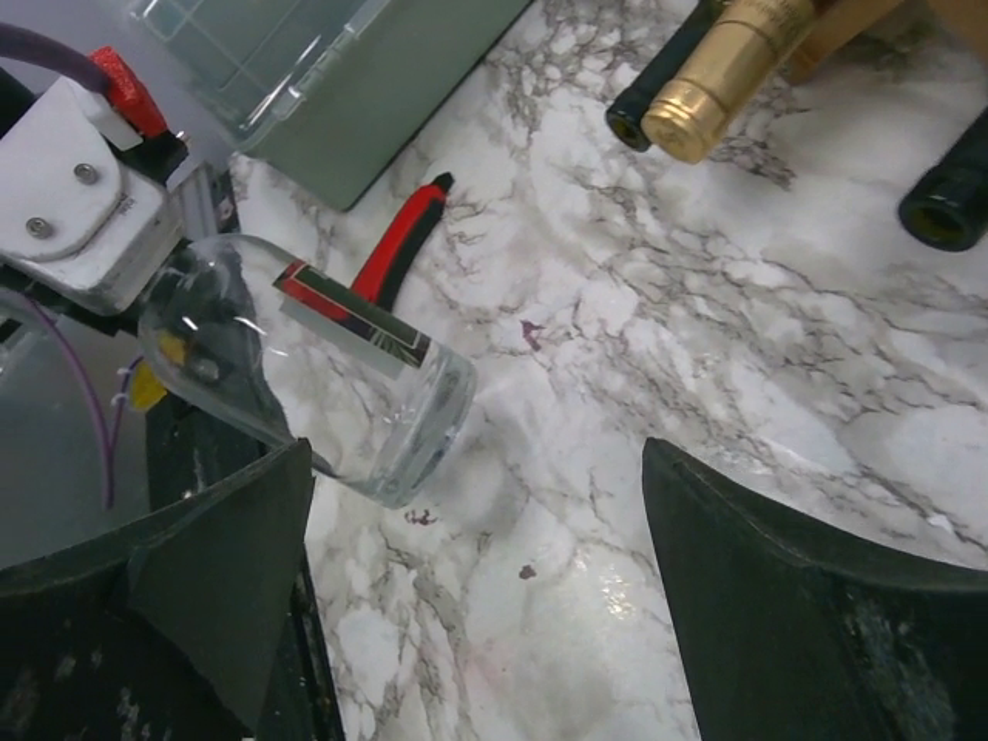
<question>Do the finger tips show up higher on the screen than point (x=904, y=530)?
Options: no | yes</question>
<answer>yes</answer>
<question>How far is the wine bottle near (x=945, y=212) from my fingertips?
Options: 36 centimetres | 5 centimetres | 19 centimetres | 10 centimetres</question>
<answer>19 centimetres</answer>
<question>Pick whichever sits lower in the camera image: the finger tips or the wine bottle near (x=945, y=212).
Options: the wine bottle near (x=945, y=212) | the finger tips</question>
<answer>the finger tips</answer>
